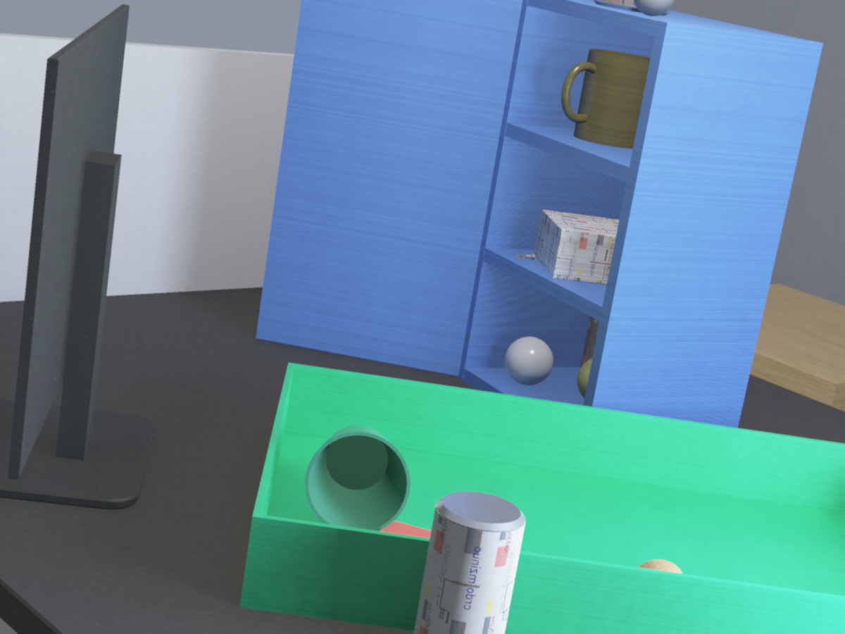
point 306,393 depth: 1.54 m
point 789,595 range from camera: 1.17 m
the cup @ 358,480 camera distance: 1.39 m
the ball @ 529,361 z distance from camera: 1.77 m
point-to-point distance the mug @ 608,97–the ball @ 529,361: 0.31 m
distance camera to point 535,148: 1.78 m
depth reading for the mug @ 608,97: 1.68 m
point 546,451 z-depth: 1.56 m
